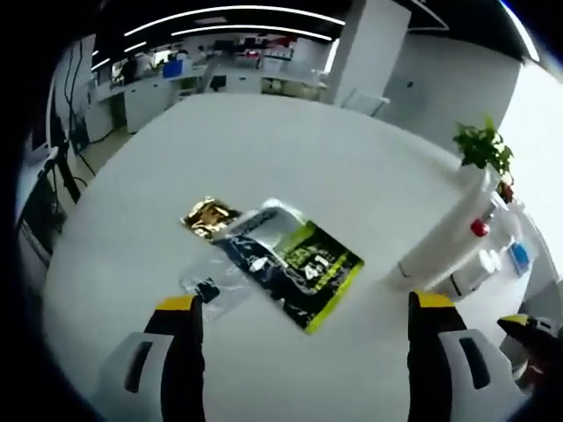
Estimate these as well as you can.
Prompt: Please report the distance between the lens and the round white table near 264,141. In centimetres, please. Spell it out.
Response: Forty-one centimetres.

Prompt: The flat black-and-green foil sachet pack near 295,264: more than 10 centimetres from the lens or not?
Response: Yes.

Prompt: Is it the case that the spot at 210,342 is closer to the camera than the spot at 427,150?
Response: Yes.

